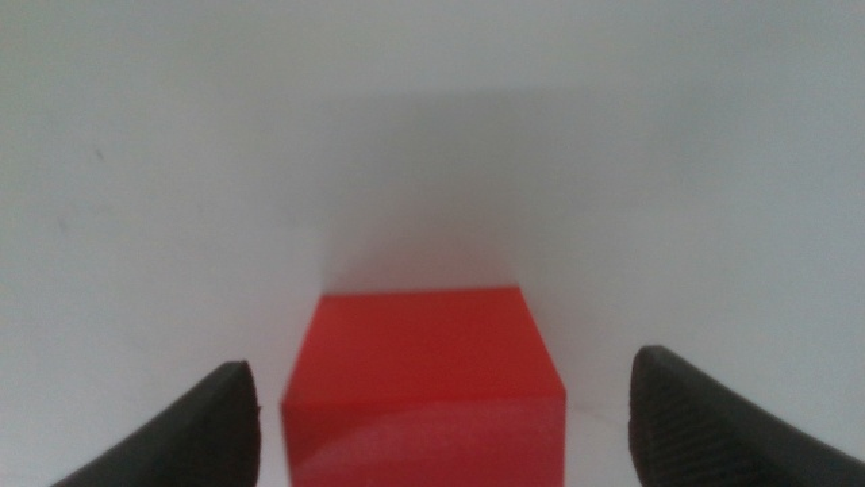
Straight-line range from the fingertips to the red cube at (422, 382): 0.4 in.
